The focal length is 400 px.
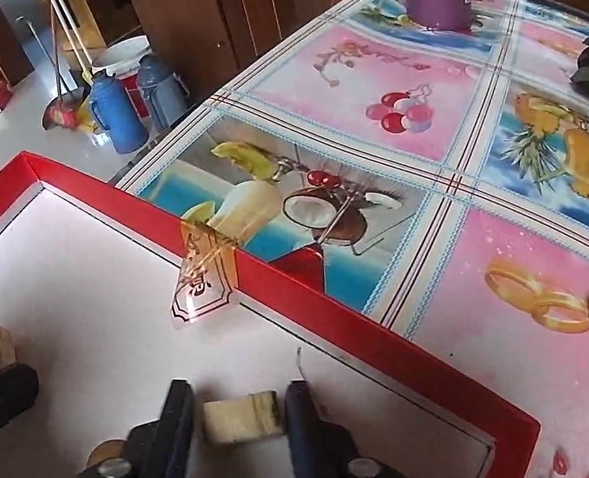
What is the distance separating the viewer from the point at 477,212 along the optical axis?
174 millimetres

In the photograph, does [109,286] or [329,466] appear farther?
[109,286]

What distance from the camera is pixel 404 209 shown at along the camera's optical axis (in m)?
0.180

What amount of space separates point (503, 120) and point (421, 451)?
19.7 centimetres

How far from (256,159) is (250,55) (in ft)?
4.183

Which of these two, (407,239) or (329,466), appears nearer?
(329,466)

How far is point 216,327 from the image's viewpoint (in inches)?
5.58

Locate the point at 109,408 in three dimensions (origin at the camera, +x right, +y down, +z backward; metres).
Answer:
(-0.065, 0.060, -0.122)

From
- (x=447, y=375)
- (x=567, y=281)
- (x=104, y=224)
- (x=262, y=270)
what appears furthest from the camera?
(x=104, y=224)

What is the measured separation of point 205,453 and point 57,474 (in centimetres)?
5.7

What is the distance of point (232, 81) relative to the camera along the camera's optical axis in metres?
0.247

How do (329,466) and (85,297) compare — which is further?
(85,297)

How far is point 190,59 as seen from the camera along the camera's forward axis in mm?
1400

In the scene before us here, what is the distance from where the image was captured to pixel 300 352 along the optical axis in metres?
0.134

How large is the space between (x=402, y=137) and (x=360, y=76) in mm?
72

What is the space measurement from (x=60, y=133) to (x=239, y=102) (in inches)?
79.44

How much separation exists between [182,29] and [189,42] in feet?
0.196

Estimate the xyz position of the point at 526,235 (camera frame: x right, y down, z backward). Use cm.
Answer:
(10.7, -0.5, -16.3)

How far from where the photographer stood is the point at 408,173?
0.195m

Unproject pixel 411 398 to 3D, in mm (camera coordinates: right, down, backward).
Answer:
(40, 51, -121)

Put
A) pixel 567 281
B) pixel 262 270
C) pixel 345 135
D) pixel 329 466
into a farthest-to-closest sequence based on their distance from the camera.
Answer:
1. pixel 345 135
2. pixel 567 281
3. pixel 262 270
4. pixel 329 466

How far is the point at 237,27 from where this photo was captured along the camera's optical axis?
4.026ft

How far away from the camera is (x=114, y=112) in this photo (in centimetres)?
140.3
